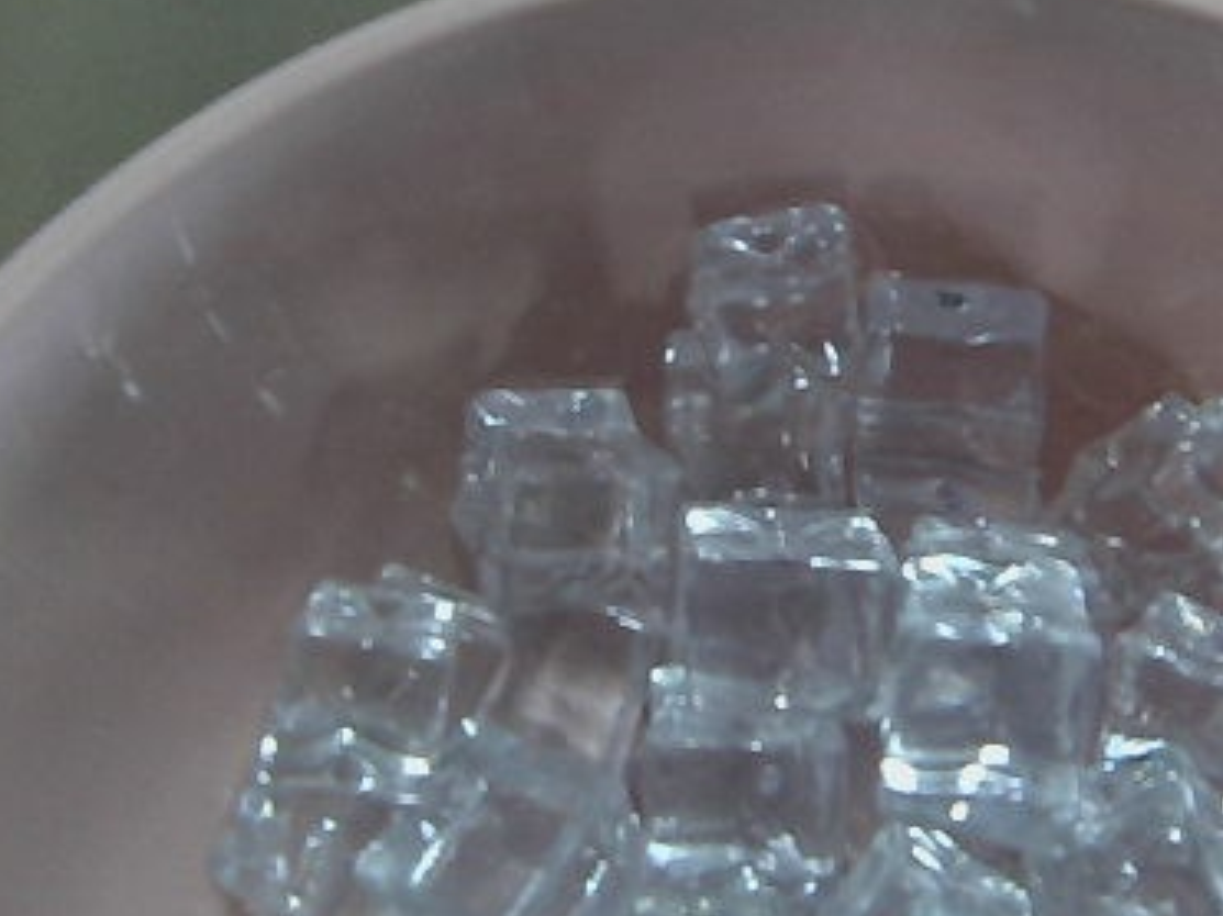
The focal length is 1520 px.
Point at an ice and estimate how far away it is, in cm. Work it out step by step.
Position in the image: (786, 584)
Opposite edges: (676, 587), (891, 619)
Apparent size = sqrt((891 - 676)**2 + (619 - 587)**2) = 217 px
Actual size ~ 2.5 cm
Depth = focal length * actual size / apparent size = 1520 * 2.5 / 217 = 17.5 cm
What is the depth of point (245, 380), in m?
0.156
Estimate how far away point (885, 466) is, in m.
0.188
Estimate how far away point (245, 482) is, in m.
0.169
